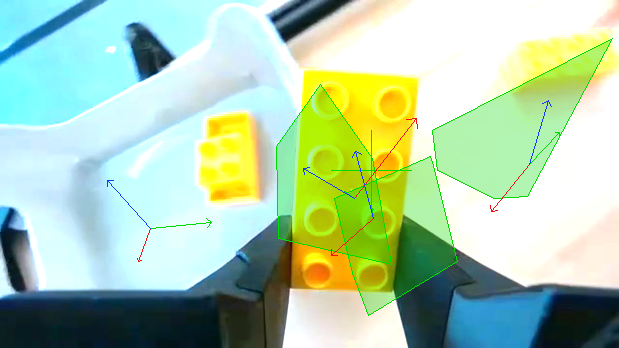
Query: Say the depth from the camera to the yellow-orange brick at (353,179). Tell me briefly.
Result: Somewhere near 87mm.
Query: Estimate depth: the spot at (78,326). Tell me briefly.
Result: I'd say 35mm.
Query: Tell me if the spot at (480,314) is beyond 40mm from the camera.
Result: yep
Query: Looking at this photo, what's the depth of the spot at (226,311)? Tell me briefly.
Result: I'd estimate 39mm.
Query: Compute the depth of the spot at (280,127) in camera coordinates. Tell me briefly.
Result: I'd say 251mm.
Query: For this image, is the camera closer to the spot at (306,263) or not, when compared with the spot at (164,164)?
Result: yep
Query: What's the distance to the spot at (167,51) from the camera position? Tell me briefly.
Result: It's 279mm away.
